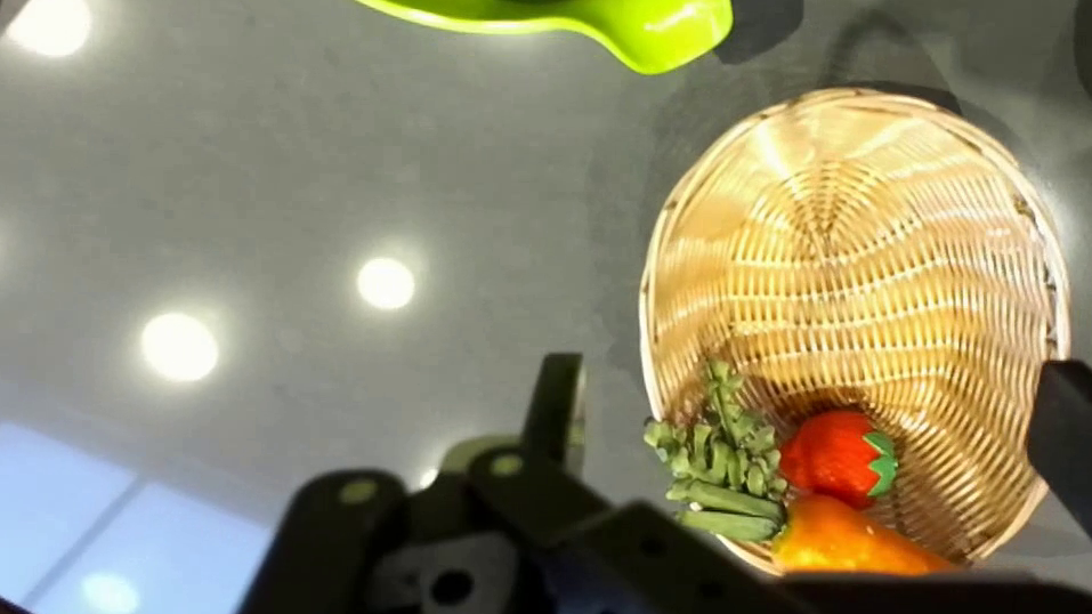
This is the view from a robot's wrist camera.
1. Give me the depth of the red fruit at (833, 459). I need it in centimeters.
Approximately 35.6 centimeters.
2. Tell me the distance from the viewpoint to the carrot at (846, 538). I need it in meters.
It's 0.334 meters away.
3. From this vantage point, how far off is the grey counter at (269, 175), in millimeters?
The depth is 367 millimeters.
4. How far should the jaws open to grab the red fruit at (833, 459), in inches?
About 1.8 inches.
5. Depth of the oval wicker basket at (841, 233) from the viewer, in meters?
0.351 meters from the camera.
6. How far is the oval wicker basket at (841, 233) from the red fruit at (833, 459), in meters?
Approximately 0.096 meters.
